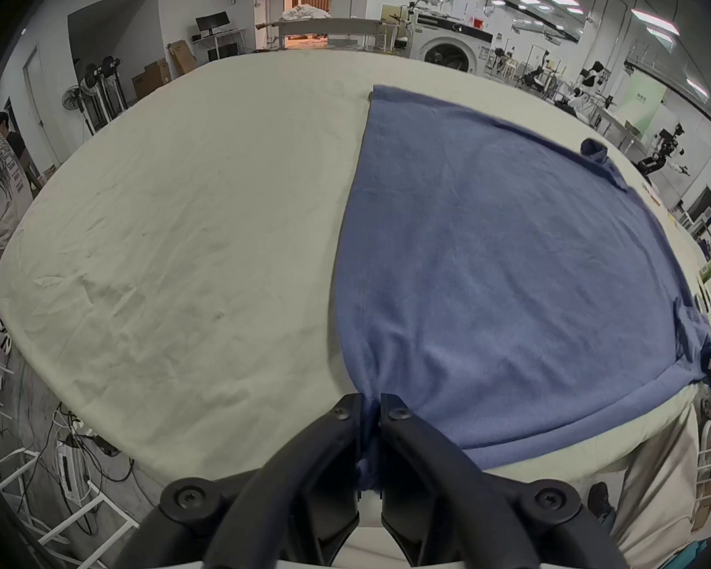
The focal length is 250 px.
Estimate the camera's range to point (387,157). Depth: 0.232 m.
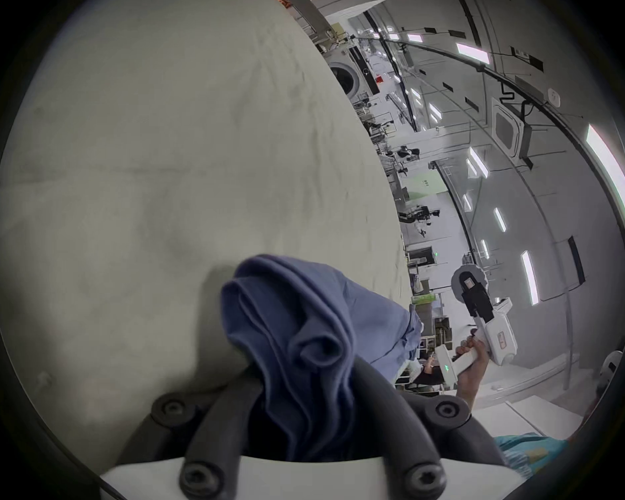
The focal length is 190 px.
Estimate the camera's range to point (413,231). Depth: 4.946 m.
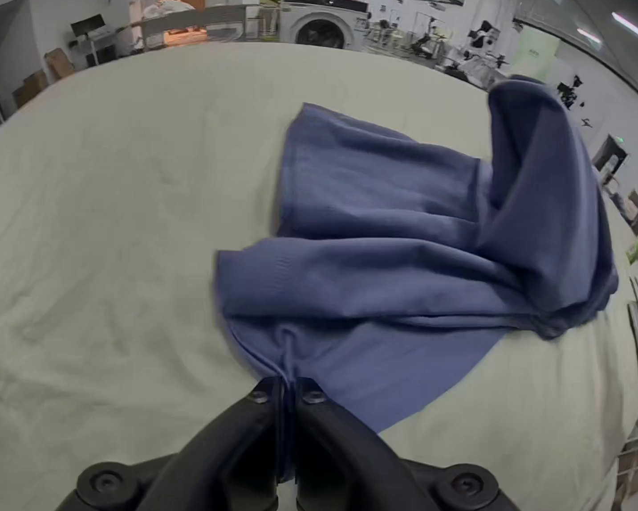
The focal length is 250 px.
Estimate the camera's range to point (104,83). Depth: 0.346 m.
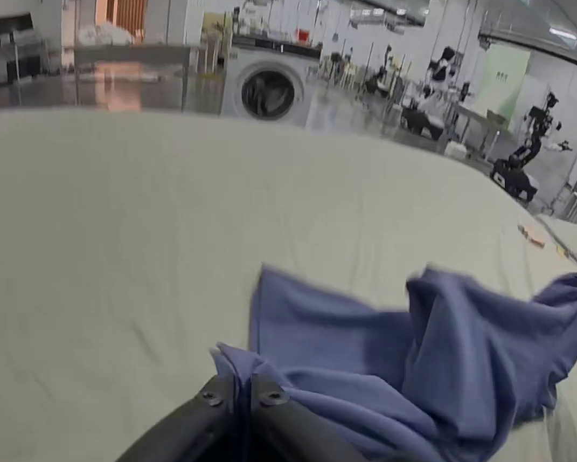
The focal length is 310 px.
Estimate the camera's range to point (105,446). Depth: 0.167 m.
